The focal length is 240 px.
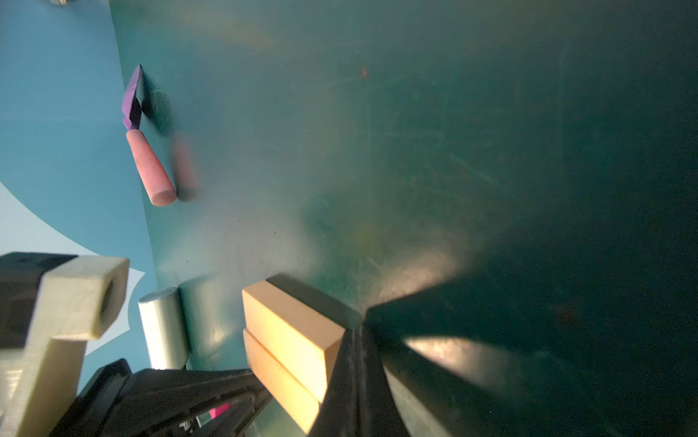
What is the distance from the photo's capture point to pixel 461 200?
6.3 cm

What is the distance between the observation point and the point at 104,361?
565 millimetres

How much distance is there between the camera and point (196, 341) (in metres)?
0.343

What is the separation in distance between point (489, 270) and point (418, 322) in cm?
2.9

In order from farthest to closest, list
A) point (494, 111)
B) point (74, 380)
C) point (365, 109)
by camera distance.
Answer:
point (74, 380) → point (365, 109) → point (494, 111)

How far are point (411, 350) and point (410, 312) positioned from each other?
0.042 feet

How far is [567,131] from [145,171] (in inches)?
14.18

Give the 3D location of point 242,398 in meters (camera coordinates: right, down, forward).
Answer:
(-0.062, 0.106, 0.140)

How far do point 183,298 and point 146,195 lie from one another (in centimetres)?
24.8

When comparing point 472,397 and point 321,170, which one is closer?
point 472,397

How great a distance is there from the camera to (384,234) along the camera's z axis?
0.270 feet

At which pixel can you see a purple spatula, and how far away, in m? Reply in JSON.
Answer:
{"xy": [132, 98], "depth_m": 0.306}

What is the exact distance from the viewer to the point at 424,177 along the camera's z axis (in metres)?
0.069

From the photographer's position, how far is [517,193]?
5.4 cm

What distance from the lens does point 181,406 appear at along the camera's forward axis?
0.121m

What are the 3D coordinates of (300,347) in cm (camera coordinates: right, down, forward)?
(-2.1, 5.8, 10.4)

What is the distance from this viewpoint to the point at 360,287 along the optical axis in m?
0.094

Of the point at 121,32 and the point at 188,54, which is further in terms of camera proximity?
the point at 121,32
